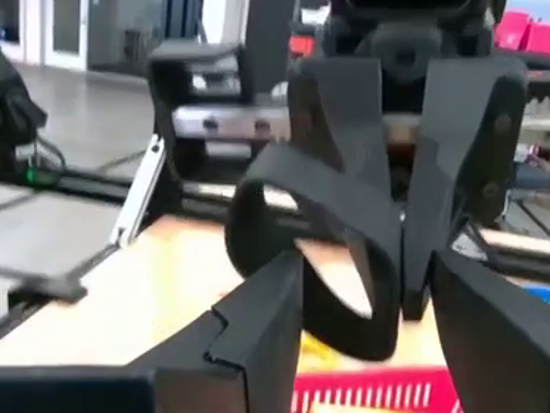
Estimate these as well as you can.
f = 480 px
i need the depth for pixel (x=280, y=407)
Report lengths in centimeters.
=> roughly 8.2 cm
i need the depth for pixel (x=294, y=351)
Report lengths in centimeters.
=> roughly 9.1 cm
i need the depth for pixel (x=301, y=266)
Report lengths in centimeters.
=> roughly 9.8 cm
i need the depth for pixel (x=37, y=213)
Report lengths in centimeters.
=> roughly 267.1 cm
i need the depth for pixel (x=382, y=77)
Report lengths in centimeters.
=> roughly 16.1 cm
i need the depth for pixel (x=39, y=213)
Report lengths in centimeters.
=> roughly 267.4 cm
Find the distance between pixel (x=522, y=132) and the camera. Report lengths in centimeters.
=> roughly 15.7 cm
